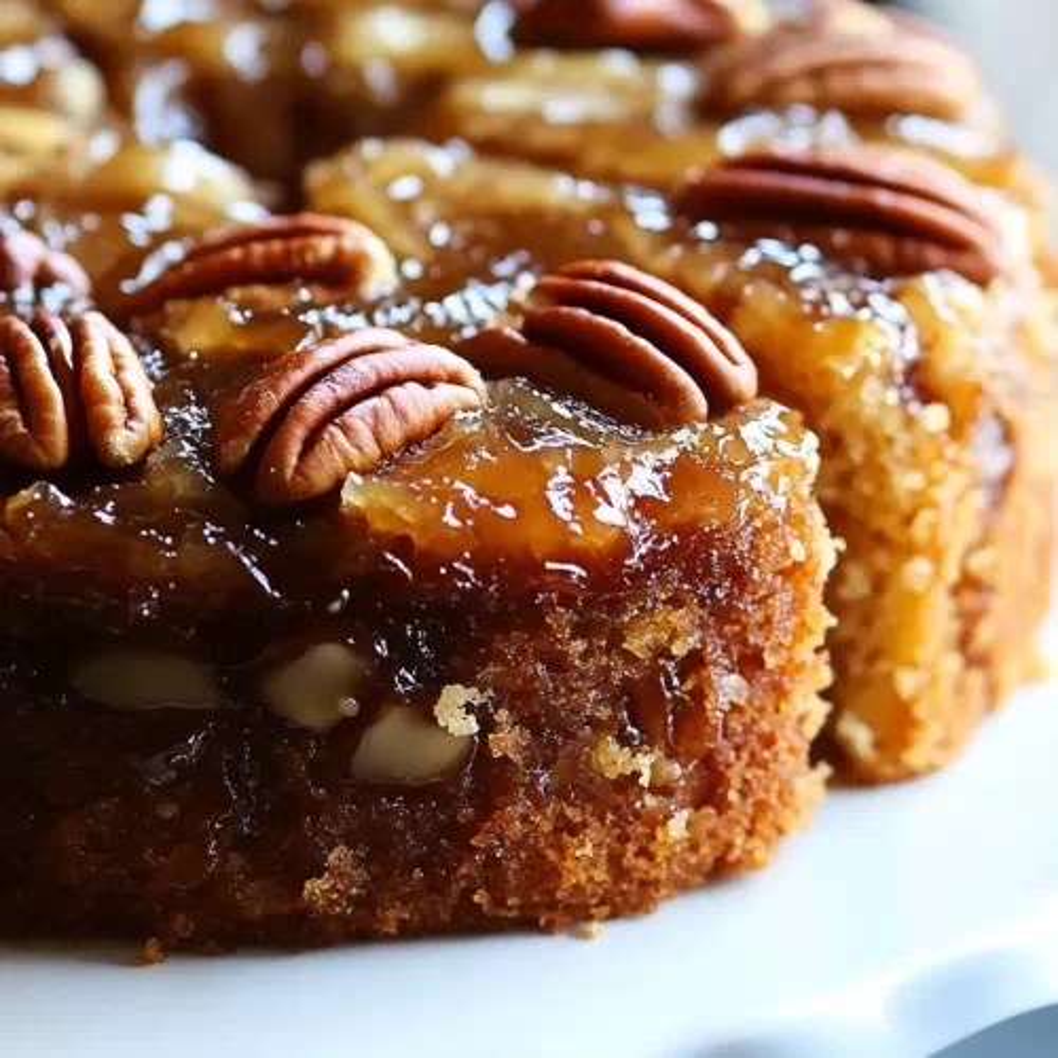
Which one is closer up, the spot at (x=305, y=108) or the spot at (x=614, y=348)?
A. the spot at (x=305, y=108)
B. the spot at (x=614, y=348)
B
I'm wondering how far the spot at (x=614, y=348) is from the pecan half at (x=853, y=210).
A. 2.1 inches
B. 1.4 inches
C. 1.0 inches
B
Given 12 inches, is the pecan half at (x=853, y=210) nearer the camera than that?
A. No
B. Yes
B
